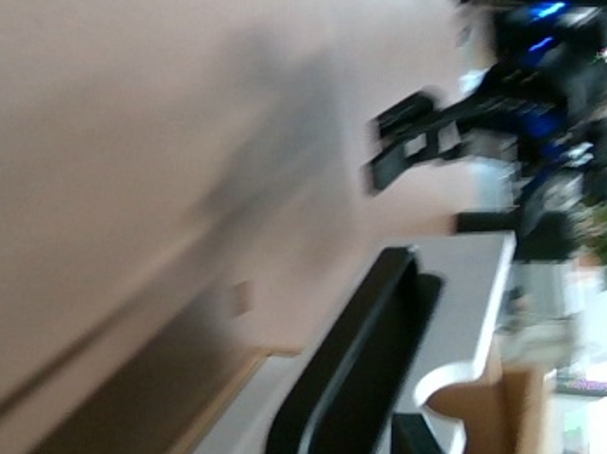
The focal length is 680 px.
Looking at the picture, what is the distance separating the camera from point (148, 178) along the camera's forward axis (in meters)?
0.403

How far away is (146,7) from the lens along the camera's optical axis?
403 mm

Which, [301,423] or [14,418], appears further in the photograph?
[14,418]

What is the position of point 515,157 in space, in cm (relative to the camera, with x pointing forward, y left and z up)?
(50.2, -15.2, 5.1)

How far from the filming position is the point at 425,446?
0.138 metres

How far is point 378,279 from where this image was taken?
0.321 metres

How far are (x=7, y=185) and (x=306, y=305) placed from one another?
36.5cm

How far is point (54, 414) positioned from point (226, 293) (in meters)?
0.181

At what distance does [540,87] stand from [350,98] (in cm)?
32.0

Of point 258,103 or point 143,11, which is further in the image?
point 258,103

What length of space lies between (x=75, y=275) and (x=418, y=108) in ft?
0.999

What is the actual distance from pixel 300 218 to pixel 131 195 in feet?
0.826

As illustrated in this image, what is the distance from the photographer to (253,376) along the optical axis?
486 mm

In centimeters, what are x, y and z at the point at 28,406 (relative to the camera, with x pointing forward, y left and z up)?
(31.3, 13.0, -8.5)

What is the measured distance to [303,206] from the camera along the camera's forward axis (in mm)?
624

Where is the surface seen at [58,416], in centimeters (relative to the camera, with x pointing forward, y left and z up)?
(33.1, 12.2, -9.4)

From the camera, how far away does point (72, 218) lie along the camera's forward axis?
0.341 meters

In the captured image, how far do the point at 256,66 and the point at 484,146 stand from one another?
188 millimetres

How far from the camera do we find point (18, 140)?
12.06 inches

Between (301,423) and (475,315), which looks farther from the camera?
(475,315)

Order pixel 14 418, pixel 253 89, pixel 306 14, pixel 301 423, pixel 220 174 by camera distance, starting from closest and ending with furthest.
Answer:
pixel 301 423 → pixel 14 418 → pixel 220 174 → pixel 253 89 → pixel 306 14

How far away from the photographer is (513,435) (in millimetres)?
413

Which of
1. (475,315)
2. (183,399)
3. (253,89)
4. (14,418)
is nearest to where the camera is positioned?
(14,418)
